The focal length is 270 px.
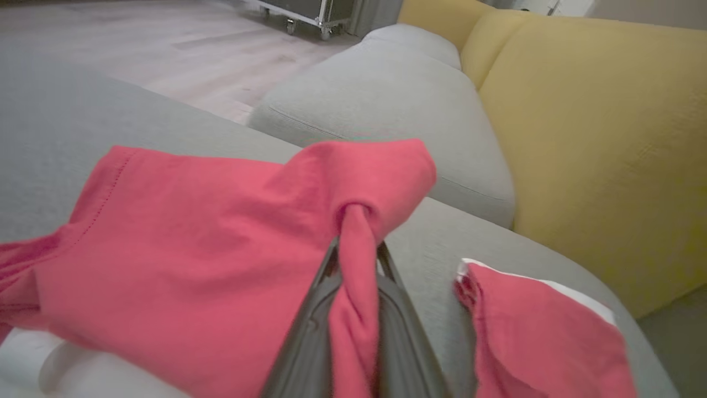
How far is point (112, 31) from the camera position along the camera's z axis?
4.446 ft

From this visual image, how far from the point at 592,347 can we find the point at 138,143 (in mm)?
423

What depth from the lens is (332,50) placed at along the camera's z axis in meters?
2.28

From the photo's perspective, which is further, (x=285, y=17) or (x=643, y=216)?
(x=285, y=17)

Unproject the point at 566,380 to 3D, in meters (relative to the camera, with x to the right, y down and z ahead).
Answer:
(0.122, 0.091, 0.149)

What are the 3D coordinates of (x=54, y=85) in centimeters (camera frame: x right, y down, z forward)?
(-34.5, -15.6, 29.4)

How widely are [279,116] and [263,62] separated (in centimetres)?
139.0

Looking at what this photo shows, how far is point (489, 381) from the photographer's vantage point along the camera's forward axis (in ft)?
0.45

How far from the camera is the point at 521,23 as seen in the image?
3.841 feet

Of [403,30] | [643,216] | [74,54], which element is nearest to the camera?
[643,216]

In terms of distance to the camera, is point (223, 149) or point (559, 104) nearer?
point (223, 149)

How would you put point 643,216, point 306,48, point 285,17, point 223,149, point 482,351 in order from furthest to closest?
point 285,17, point 306,48, point 643,216, point 223,149, point 482,351

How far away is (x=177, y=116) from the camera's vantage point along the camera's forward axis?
318 millimetres

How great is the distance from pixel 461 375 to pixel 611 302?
11.98 inches

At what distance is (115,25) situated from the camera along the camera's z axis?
1423 mm

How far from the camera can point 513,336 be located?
155 millimetres

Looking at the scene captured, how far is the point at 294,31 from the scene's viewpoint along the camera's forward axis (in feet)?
7.75

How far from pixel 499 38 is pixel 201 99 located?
1.37 meters

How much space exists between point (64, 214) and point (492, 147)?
710mm

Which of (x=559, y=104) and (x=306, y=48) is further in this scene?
(x=306, y=48)

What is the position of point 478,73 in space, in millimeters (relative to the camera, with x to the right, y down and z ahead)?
(620, -728, 1330)

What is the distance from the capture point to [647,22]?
82.3cm

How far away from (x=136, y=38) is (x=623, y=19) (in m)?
2.21
